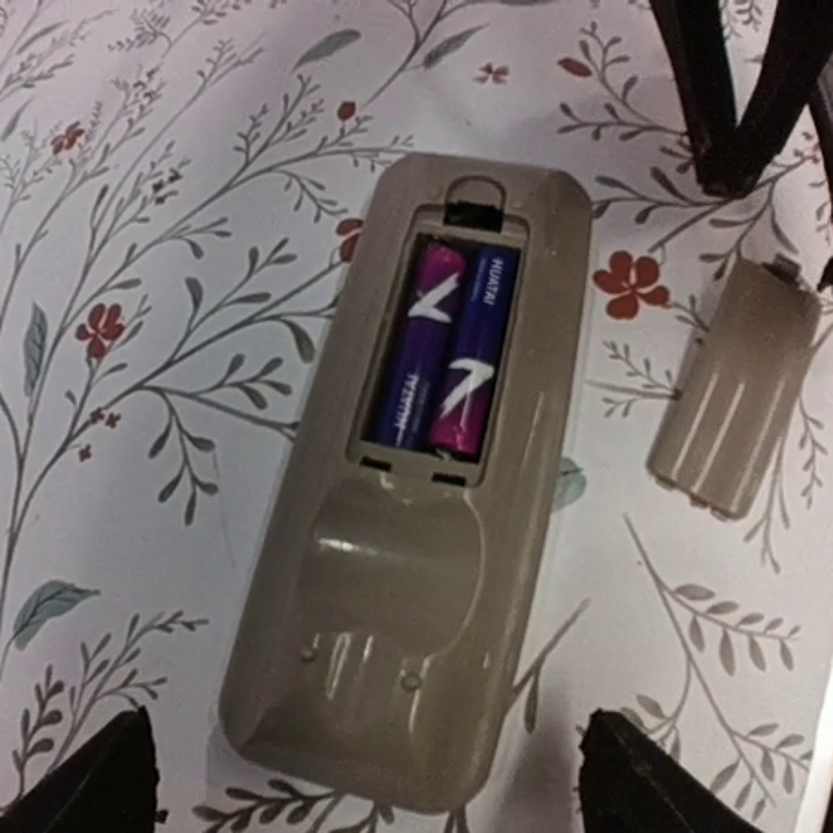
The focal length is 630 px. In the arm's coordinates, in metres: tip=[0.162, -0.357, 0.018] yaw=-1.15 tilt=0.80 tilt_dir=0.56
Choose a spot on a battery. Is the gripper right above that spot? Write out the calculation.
Battery: at (472, 366)
Where the gripper would land: (369, 748)
Error right in the picture ≈ 0.020 m
Error up in the picture ≈ 0.066 m
Picture right, in the arm's axes = (cos(yaw), sin(yaw)) = (cos(-1.15), sin(-1.15)) = (0.408, -0.913)
Picture up, in the arm's axes = (-sin(yaw), cos(yaw)) = (0.913, 0.408)
Move = error right × picture right + error up × picture up = 0.020 × (0.408, -0.913) + 0.066 × (0.913, 0.408) = (0.068, 0.009) m
New position = tip + move = (0.162, -0.357) + (0.068, 0.009) = (0.230, -0.348) m
Distance to move = √(0.068² + 0.009²) = 0.069 m
Lined up (within 0.02 m)? 0.069 ≥ 0.02, so no
